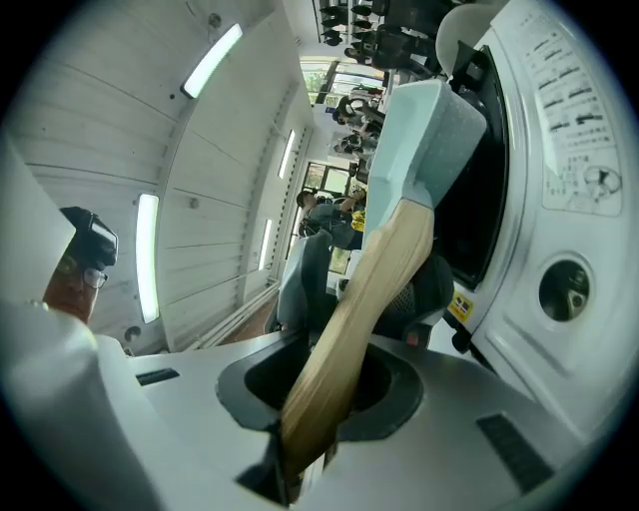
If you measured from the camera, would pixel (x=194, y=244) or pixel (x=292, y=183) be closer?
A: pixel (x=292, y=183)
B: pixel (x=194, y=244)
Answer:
B: pixel (x=194, y=244)
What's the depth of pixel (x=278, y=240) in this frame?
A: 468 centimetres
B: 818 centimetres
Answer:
A: 468 centimetres
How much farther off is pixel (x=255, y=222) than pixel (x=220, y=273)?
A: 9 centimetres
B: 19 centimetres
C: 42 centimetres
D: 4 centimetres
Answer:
C: 42 centimetres
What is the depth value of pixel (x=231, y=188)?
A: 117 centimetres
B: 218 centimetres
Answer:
B: 218 centimetres
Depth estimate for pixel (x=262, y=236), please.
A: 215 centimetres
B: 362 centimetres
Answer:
B: 362 centimetres
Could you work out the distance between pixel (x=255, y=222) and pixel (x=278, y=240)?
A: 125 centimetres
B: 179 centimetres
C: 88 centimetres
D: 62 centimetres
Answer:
B: 179 centimetres
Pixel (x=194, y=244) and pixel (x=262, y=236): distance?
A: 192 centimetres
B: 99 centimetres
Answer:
A: 192 centimetres
